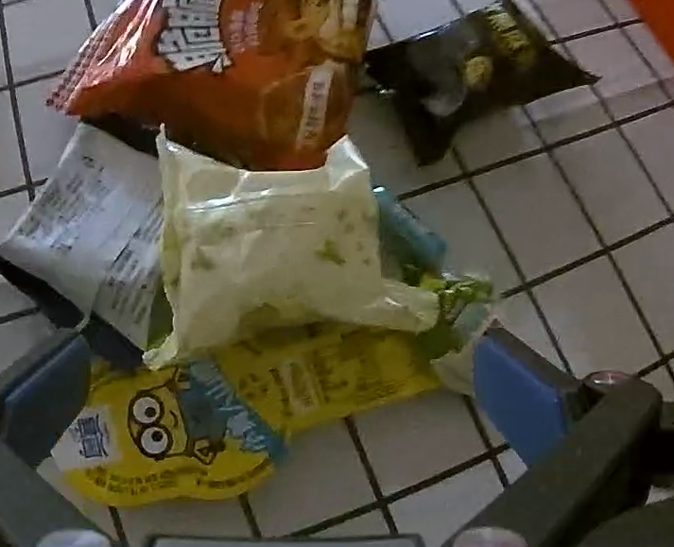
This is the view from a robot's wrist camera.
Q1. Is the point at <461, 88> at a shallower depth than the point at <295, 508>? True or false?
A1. false

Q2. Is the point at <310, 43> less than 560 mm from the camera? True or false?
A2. true

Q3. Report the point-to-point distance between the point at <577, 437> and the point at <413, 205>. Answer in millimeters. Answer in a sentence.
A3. The point at <577, 437> and the point at <413, 205> sit about 170 mm from each other.

